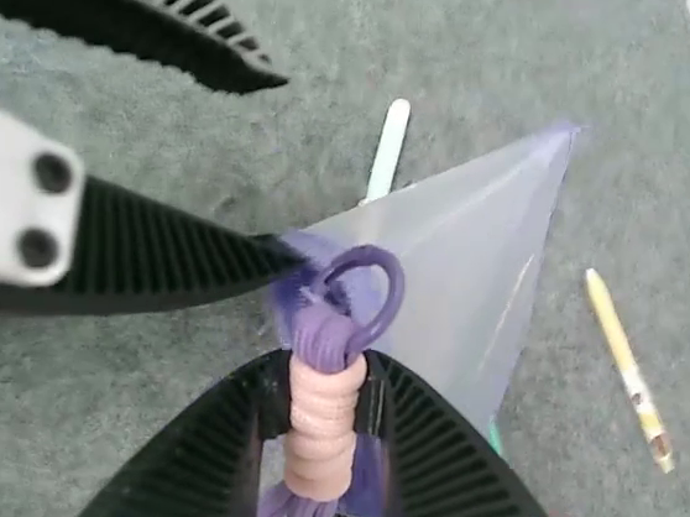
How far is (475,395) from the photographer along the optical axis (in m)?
0.32

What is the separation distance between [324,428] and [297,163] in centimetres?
20.5

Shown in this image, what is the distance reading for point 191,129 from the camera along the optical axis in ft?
0.93

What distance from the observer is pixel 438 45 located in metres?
0.33

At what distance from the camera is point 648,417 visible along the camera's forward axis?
1.144 feet

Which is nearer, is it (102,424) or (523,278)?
(102,424)

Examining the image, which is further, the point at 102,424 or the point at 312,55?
the point at 312,55

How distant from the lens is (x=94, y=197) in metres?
0.10

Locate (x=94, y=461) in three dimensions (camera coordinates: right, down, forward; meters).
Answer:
(-0.115, 0.094, 0.259)

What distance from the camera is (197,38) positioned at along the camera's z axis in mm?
115

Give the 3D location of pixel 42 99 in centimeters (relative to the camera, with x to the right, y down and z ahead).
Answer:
(-14.0, -7.3, 26.5)

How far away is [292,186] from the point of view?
297mm

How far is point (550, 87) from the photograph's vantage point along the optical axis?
353 millimetres

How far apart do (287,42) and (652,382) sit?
30.9cm

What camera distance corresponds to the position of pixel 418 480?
89 mm

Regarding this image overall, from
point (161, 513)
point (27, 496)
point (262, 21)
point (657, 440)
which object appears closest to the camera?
point (161, 513)

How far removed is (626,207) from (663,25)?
0.14 m

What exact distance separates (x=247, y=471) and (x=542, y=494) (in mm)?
290

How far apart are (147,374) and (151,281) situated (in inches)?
7.21

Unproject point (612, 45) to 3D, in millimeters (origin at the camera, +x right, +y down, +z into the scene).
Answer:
(178, -142, 371)

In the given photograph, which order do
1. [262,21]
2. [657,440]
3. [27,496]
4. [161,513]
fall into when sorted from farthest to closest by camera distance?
[657,440], [262,21], [27,496], [161,513]
